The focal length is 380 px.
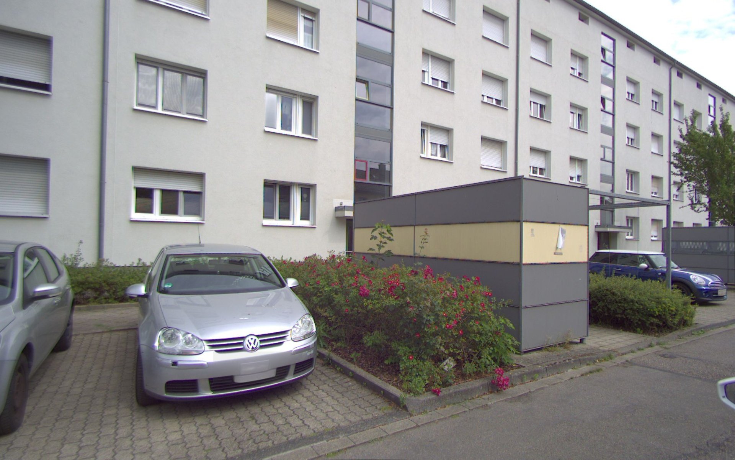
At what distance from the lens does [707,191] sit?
17909 mm

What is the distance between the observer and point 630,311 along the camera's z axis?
6.65 m

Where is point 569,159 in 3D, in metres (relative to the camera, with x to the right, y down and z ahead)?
(10.93, -3.88, 20.72)

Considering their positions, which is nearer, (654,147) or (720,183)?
(720,183)

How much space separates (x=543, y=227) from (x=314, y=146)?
8721 mm

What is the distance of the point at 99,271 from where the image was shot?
8.08 metres

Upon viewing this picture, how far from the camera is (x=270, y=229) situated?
38.0 feet

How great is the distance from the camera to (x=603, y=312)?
719cm

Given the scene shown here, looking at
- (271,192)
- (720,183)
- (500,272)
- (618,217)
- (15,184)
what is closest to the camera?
(500,272)

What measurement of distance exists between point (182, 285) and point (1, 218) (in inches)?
254

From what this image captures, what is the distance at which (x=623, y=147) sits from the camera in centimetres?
2344

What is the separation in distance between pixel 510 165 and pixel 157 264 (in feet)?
53.8

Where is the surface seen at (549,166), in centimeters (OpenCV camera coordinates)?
(916, -328, 1930)

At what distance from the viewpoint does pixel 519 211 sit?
16.1 ft

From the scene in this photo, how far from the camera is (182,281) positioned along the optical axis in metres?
5.43

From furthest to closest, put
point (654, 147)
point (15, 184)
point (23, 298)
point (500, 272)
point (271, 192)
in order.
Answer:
point (654, 147), point (271, 192), point (15, 184), point (500, 272), point (23, 298)

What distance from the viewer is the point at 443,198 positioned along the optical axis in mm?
6128

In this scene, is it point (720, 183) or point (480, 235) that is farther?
point (720, 183)

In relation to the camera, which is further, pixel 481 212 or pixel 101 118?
pixel 101 118

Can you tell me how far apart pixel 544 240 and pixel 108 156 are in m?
10.1

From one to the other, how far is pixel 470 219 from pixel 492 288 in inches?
41.0

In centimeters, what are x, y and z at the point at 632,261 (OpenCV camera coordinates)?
(877, 93, 1261)

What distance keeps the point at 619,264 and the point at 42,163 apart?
16.1 metres
